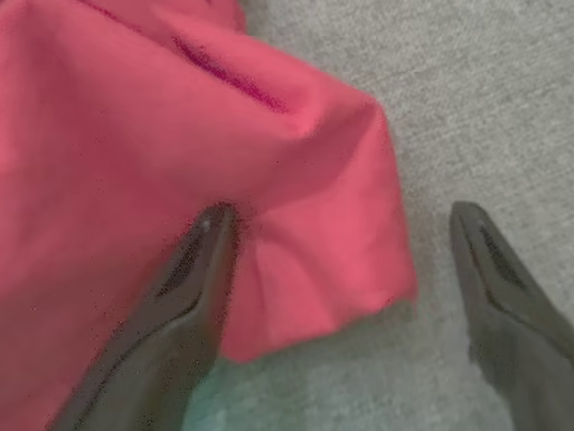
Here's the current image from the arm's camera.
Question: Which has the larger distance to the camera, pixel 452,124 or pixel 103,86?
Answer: It would be pixel 452,124.

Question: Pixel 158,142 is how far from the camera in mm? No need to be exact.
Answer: 89 mm from the camera.

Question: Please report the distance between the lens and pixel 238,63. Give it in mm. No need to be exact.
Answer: It's roughly 91 mm from the lens.

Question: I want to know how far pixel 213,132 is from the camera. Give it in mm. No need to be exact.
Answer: The camera is 88 mm from pixel 213,132.

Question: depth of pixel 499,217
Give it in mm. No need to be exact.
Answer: Estimated at 104 mm.

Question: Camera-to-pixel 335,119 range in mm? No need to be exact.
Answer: The depth is 87 mm.

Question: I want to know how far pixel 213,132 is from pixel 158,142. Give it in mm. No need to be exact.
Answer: Just about 9 mm.

